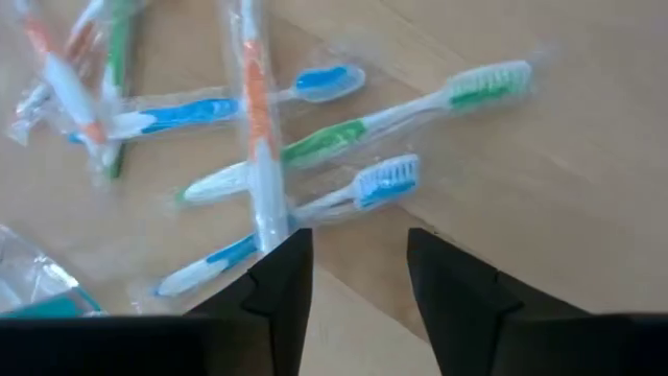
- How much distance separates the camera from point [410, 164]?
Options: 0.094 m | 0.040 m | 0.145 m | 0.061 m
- 0.145 m
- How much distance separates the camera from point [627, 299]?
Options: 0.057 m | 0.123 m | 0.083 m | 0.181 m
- 0.123 m
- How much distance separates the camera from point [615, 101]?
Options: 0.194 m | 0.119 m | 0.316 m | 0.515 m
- 0.119 m
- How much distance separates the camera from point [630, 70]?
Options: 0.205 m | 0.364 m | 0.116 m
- 0.116 m
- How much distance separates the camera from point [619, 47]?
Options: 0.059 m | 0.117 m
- 0.117 m
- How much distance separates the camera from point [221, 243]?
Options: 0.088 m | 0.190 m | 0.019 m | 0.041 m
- 0.190 m
